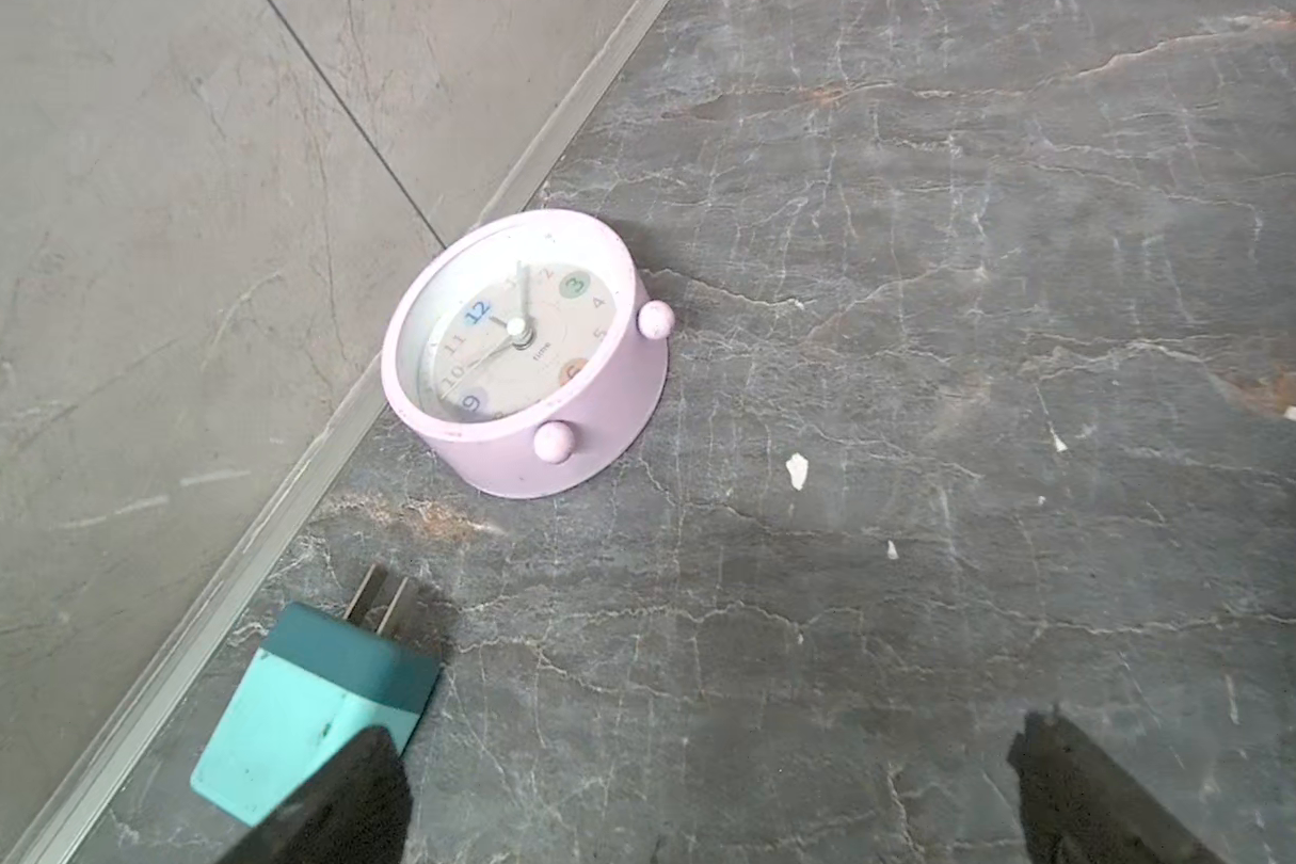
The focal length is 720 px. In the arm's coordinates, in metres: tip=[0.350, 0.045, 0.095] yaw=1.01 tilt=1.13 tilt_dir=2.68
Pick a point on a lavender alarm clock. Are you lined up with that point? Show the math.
Lavender alarm clock: at (520, 350)
Going straight down, the gripper lands at: (792, 849)
Error right in the picture ≈ -0.076 m
Error up in the picture ≈ 0.128 m
Picture right, in the arm's axes = (cos(yaw), sin(yaw)) = (cos(1.01), sin(1.01)) = (0.532, 0.847)
Picture up, in the arm's axes = (-sin(yaw), cos(yaw)) = (-0.847, 0.532)
Move = error right × picture right + error up × picture up = -0.076 × (0.532, 0.847) + 0.128 × (-0.847, 0.532) = (-0.149, 0.004) m
Goal = tip + move = (0.350, 0.045) + (-0.149, 0.004) = (0.201, 0.049) m
Distance to move = √((-0.149)² + 0.004²) = 0.149 m
Lined up (within 0.02 m)? 0.149 ≥ 0.02, so no
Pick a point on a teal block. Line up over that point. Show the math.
Teal block: at (312, 715)
Going straight down, the gripper lands at: (792, 849)
Error right in the picture ≈ -0.116 m
Error up in the picture ≈ 0.026 m
Picture right, in the arm's axes = (cos(yaw), sin(yaw)) = (cos(1.01), sin(1.01)) = (0.532, 0.847)
Picture up, in the arm's axes = (-sin(yaw), cos(yaw)) = (-0.847, 0.532)
Move = error right × picture right + error up × picture up = -0.116 × (0.532, 0.847) + 0.026 × (-0.847, 0.532) = (-0.084, -0.084) m
Goal = tip + move = (0.350, 0.045) + (-0.084, -0.084) = (0.266, -0.039) m
Distance to move = √((-0.084)² + (-0.084)²) = 0.119 m
Lined up before moving (within 0.02 m)? 0.119 ≥ 0.02, so no
